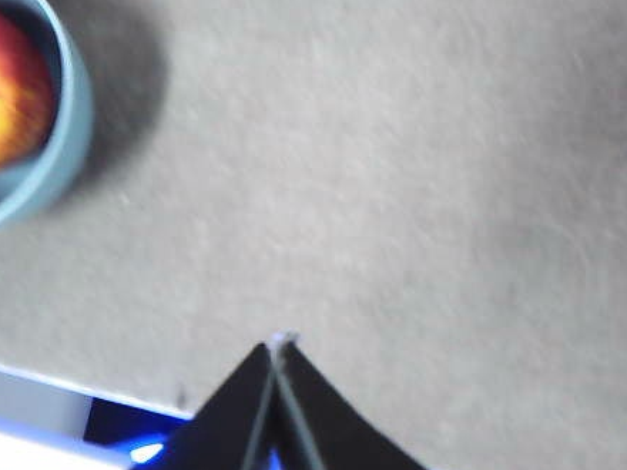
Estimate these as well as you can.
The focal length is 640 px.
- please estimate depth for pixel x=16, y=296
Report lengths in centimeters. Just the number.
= 31.4
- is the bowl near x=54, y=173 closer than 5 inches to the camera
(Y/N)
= N
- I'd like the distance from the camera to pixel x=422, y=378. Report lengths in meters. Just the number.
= 0.283
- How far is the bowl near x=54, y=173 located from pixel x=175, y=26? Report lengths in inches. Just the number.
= 4.0
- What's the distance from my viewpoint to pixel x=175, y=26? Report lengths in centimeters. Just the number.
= 31.7
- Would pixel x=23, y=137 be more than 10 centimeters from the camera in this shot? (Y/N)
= Y
